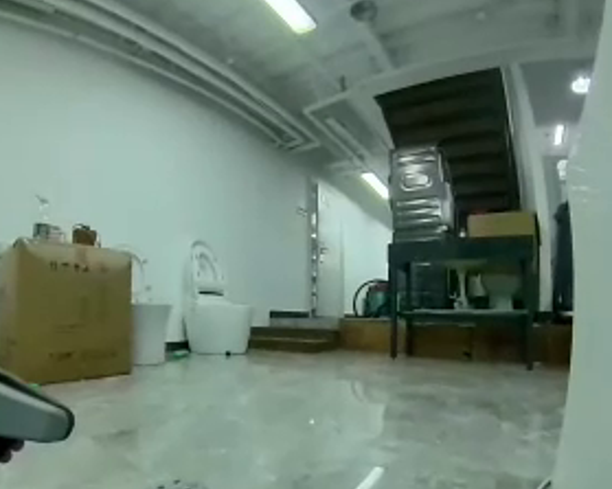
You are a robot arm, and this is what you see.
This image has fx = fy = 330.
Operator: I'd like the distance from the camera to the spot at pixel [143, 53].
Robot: 255.5 centimeters.
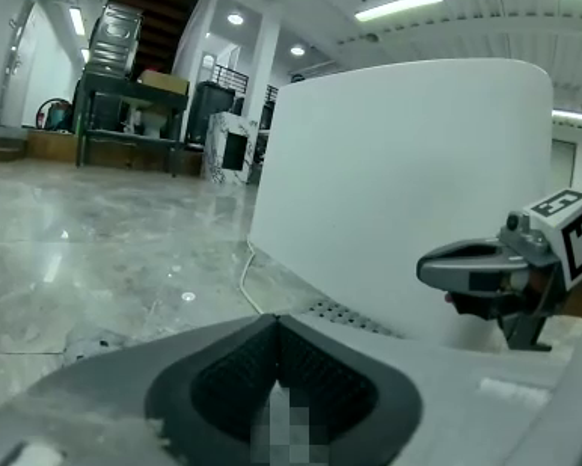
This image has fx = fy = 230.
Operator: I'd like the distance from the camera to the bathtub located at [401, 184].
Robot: 42.5 centimeters.
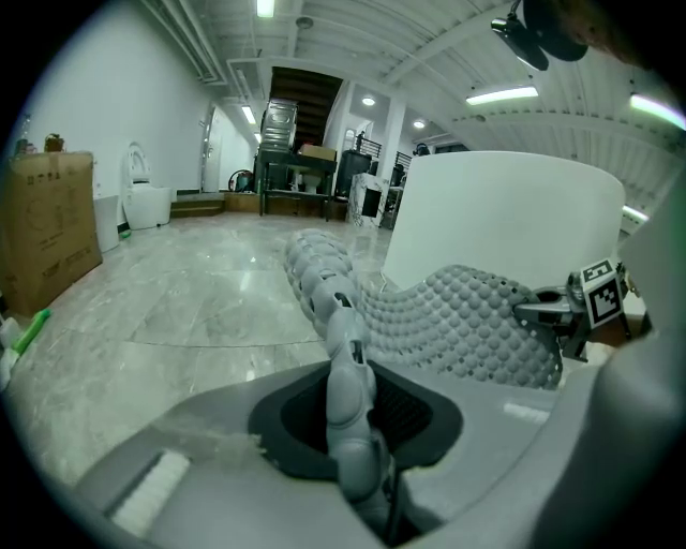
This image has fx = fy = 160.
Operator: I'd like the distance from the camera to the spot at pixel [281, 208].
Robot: 237.4 centimeters.
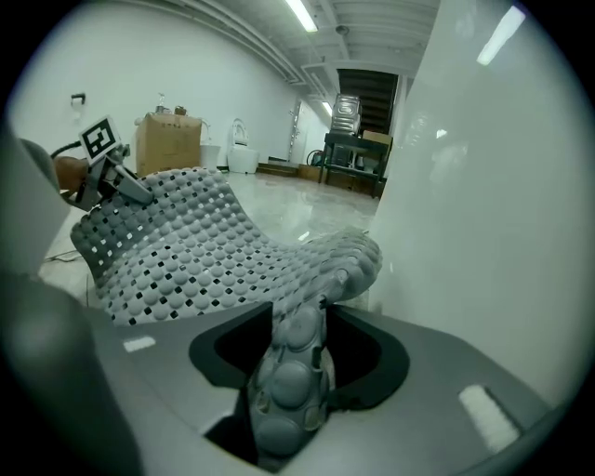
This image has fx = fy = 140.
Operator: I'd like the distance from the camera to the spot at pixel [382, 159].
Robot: 176.7 centimeters.
